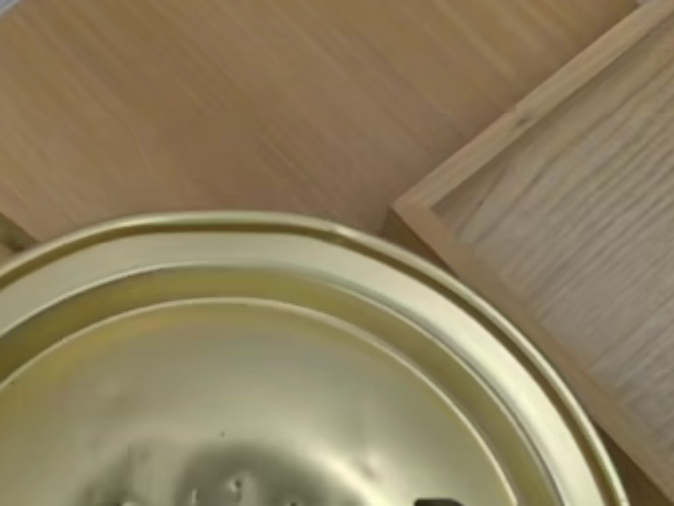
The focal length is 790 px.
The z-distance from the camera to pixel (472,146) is 23.6 centimetres.
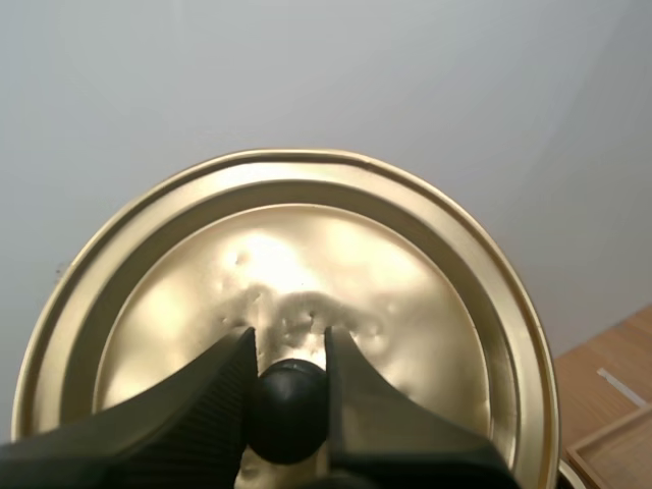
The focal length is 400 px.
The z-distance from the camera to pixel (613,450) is 50.8 centimetres.
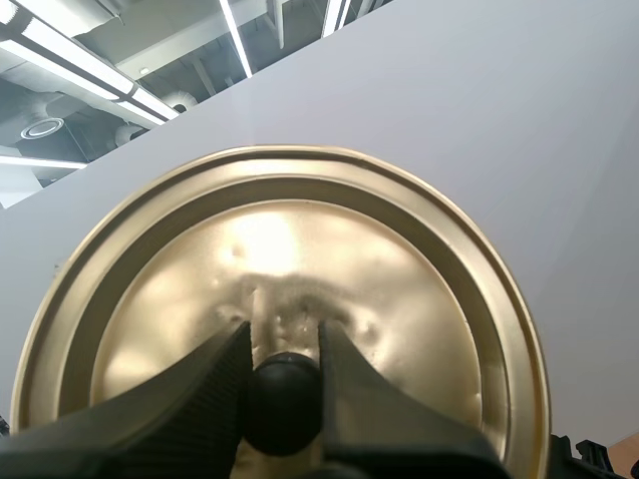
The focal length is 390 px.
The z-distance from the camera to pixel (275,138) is 53.1 centimetres.
